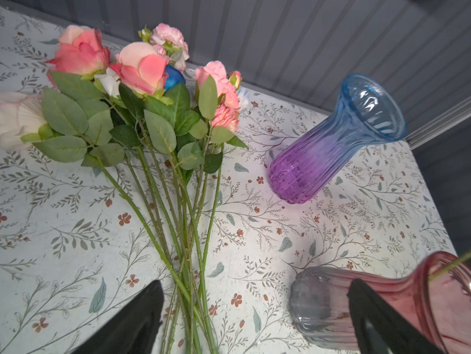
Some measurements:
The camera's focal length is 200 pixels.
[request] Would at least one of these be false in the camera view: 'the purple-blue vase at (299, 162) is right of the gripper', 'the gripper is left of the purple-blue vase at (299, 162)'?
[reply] no
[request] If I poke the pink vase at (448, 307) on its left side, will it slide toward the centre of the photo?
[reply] no
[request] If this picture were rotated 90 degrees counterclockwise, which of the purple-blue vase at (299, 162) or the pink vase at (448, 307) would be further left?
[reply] the purple-blue vase
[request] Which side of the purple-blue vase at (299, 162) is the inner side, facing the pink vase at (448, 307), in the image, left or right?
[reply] right
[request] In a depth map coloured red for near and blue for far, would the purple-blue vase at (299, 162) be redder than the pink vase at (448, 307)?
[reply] no
